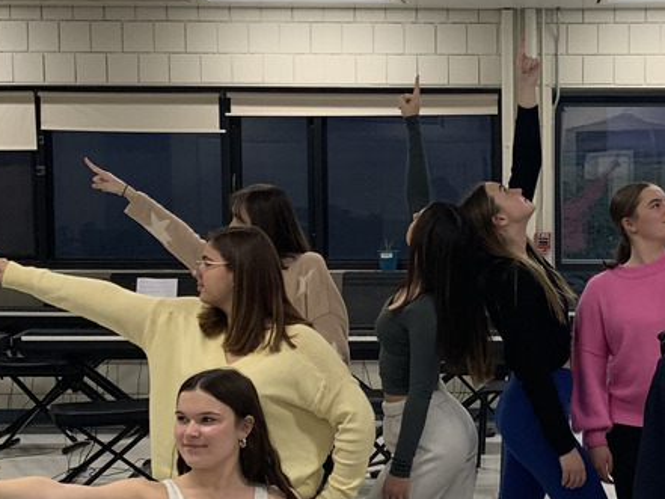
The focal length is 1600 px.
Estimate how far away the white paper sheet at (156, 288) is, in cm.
860.9
